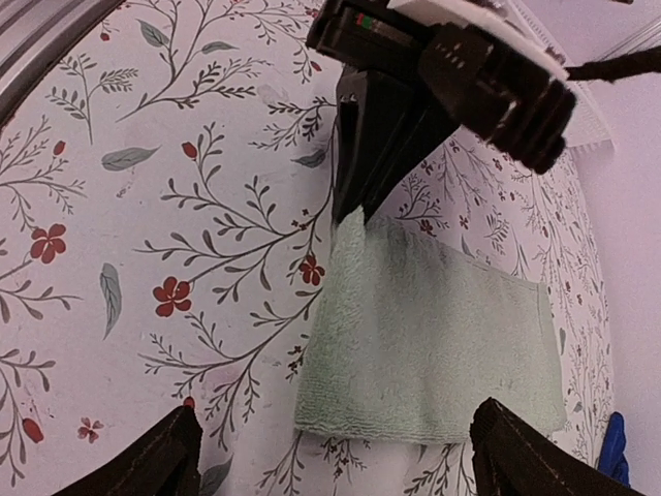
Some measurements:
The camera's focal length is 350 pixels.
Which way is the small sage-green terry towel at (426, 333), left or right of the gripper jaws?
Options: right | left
right
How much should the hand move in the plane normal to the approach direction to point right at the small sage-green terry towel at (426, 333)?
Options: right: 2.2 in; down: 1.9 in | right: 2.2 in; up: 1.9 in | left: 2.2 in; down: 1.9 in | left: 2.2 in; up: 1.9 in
right: 2.2 in; down: 1.9 in
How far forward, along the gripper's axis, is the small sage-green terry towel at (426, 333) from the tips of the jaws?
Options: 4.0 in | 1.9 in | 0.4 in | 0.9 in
4.0 in
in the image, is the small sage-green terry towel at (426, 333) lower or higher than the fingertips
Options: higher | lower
higher
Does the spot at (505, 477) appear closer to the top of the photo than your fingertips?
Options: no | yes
no
